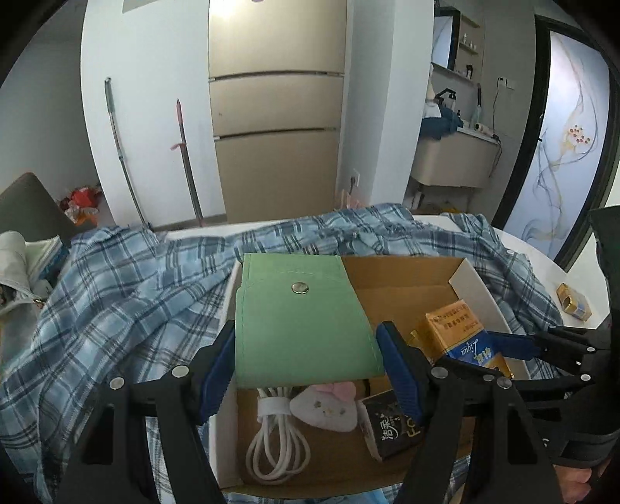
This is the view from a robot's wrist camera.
**Could you estimate how far the point at (388, 126) is from the camera (centimeters)?**
100.0 centimetres

**How far away does the point at (352, 105) sit from the point where this was shot (centimeters)?**
120.4 centimetres

**depth of the point at (155, 147)
(Unit: centimeters)**
109.8 centimetres

